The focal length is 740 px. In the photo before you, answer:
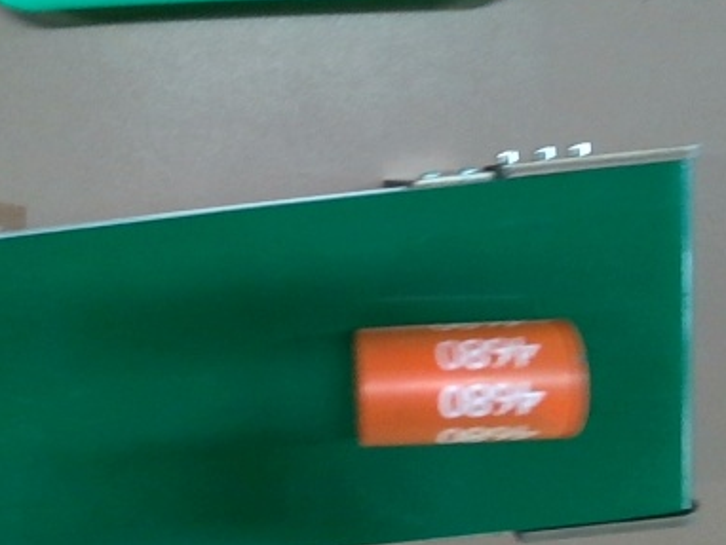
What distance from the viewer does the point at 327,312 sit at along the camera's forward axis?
296 millimetres

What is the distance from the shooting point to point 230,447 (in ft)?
0.978

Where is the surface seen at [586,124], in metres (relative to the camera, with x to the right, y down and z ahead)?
(0.105, -0.070, 0.363)

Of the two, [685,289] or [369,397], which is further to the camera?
[685,289]

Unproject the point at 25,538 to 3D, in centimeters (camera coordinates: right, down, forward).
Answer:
(-14.3, 11.3, 29.4)

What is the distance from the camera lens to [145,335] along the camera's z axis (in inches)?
11.40

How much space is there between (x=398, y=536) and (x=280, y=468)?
0.059 meters

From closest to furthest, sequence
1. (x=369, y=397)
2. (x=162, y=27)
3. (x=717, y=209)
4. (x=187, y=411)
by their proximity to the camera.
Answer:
(x=369, y=397) < (x=187, y=411) < (x=162, y=27) < (x=717, y=209)

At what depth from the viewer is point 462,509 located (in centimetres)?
31.2

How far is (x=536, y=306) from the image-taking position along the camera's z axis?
305 millimetres

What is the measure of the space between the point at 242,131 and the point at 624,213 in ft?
0.565

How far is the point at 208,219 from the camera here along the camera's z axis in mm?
286

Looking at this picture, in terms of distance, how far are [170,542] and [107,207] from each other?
160 mm

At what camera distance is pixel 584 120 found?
363 mm

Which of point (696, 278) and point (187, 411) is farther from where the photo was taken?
point (696, 278)

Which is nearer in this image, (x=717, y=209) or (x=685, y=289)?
(x=685, y=289)

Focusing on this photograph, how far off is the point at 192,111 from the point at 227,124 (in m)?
0.017

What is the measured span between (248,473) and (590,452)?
0.144 metres

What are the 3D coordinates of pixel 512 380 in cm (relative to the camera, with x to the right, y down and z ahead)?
(5.3, 3.9, 27.0)

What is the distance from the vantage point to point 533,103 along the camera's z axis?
36.0 cm

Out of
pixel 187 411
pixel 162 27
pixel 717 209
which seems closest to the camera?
pixel 187 411

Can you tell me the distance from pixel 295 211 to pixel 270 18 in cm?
10.9

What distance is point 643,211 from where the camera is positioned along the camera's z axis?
0.305m
